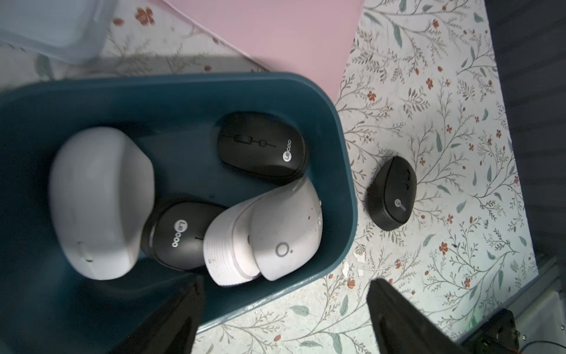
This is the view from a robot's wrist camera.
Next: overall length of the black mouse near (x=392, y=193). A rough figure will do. 92 mm
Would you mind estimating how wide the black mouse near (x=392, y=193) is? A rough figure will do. 60 mm
